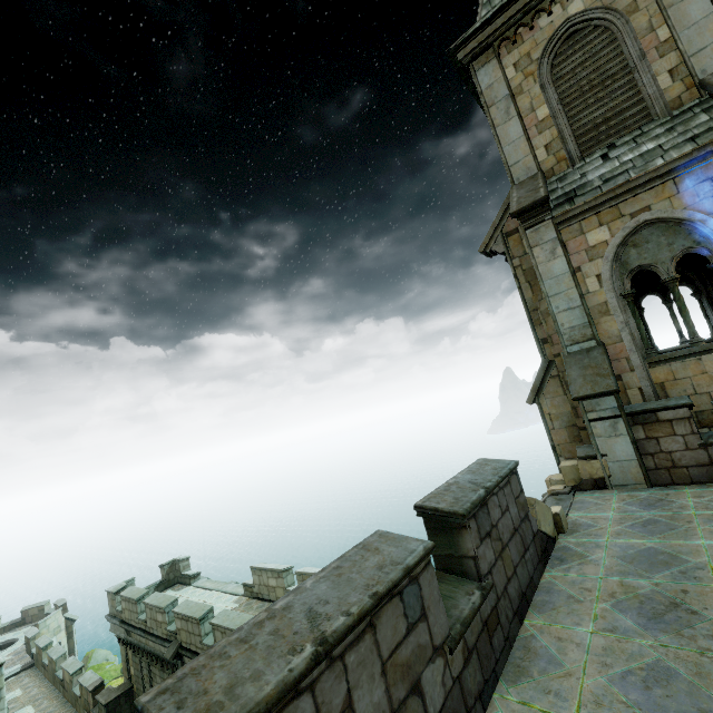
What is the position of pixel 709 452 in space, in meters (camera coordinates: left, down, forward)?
(-7.05, 1.93, 7.13)

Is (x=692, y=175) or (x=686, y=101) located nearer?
(x=692, y=175)

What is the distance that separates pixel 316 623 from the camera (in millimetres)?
2469

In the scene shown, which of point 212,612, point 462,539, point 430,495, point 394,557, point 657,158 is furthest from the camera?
point 212,612

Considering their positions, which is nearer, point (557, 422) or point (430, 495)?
point (430, 495)

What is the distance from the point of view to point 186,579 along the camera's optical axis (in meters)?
20.6

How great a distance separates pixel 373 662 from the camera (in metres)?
2.56

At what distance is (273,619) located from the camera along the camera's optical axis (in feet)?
8.37

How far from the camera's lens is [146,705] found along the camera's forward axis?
1.95 m

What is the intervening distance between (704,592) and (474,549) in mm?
2814

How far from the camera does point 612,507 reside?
7.18 m

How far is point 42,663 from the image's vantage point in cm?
2452

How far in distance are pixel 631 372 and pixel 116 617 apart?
24.8 m

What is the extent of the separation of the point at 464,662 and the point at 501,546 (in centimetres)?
161

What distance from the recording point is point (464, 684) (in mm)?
3242

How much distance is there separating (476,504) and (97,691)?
2532cm

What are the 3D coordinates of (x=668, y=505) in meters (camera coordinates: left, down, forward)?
(-5.83, 2.78, 6.66)

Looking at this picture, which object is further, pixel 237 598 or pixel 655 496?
pixel 237 598

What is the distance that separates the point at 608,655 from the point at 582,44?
13130 millimetres

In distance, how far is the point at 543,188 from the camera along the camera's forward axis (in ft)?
29.2

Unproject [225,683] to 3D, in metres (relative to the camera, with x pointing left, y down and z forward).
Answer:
(0.75, 1.87, 2.04)

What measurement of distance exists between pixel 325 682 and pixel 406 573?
1032mm

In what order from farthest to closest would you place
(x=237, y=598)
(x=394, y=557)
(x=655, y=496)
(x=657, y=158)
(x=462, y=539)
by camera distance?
(x=237, y=598), (x=657, y=158), (x=655, y=496), (x=462, y=539), (x=394, y=557)
